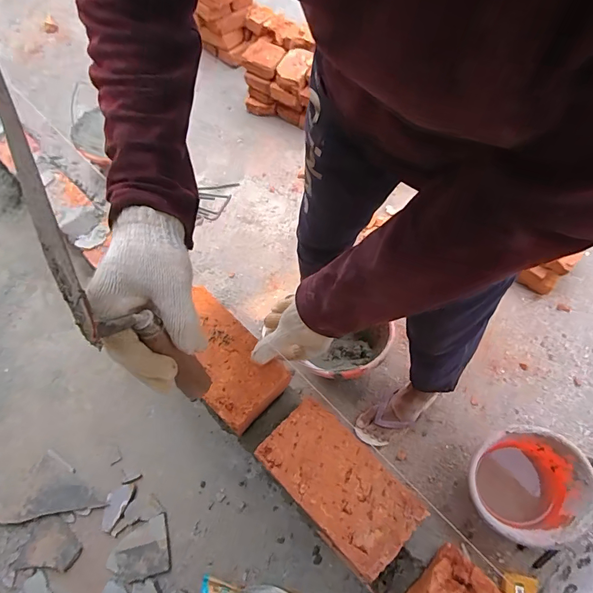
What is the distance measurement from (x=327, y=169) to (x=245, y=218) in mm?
775

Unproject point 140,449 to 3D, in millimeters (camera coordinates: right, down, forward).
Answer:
(-398, 393, 993)

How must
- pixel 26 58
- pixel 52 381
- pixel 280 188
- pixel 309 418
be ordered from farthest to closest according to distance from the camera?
pixel 26 58
pixel 280 188
pixel 52 381
pixel 309 418

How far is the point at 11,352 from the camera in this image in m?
1.11

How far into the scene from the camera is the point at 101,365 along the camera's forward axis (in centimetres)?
108.5

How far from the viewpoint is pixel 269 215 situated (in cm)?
133.1

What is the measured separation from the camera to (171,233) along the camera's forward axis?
1.087 feet

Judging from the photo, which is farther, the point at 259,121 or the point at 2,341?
the point at 259,121

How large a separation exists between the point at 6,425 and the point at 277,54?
1.40m

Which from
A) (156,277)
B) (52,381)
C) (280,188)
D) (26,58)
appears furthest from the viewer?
(26,58)

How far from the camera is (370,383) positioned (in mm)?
1067

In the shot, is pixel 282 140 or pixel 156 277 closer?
pixel 156 277

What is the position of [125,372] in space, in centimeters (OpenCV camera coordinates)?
(-47.1, 21.1, 108.0)

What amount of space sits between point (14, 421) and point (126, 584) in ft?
1.70

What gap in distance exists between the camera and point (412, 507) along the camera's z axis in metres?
0.43

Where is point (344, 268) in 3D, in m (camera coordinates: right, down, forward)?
(0.051, -0.029, 0.412)

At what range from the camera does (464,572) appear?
40.3 cm

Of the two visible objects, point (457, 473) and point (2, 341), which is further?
point (2, 341)

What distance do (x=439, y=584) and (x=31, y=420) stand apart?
1.07 metres

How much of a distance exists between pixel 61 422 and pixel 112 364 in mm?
189

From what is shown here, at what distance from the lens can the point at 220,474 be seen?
3.164ft

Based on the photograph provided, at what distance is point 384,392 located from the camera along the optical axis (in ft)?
3.43

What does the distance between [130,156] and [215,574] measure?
92.6cm
